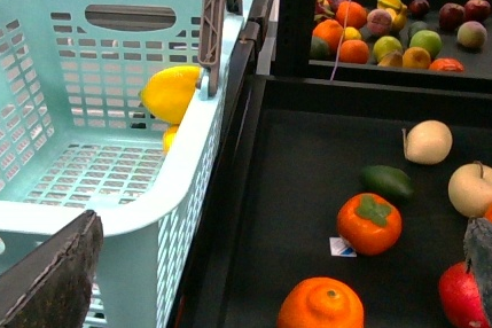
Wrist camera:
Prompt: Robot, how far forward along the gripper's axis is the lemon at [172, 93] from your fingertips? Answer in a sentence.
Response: Along where the gripper points, the separation between its tips and the lemon at [172, 93] is 0.358 m.

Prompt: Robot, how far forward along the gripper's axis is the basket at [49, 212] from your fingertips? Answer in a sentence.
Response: Along where the gripper points, the separation between its tips and the basket at [49, 212] is 0.065 m.

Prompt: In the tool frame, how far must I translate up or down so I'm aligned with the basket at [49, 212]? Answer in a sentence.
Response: The up/down offset of the basket at [49, 212] from the tool axis, in the gripper's frame, is 0.050 m down.

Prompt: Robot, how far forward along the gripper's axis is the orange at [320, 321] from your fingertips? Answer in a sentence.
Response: Along where the gripper points, the separation between its tips and the orange at [320, 321] is 0.215 m.

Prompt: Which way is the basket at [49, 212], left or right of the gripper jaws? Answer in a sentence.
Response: To grasp the basket at [49, 212], the jaws have to slide left.

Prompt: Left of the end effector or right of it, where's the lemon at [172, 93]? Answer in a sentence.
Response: Aligning the TCP with the lemon at [172, 93] requires a shift to the left.

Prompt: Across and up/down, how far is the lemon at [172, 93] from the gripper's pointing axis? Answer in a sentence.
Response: In gripper coordinates, pointing the fingers straight at the lemon at [172, 93] calls for a shift of 0.081 m left and 0.134 m down.

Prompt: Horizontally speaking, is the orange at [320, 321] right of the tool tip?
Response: yes

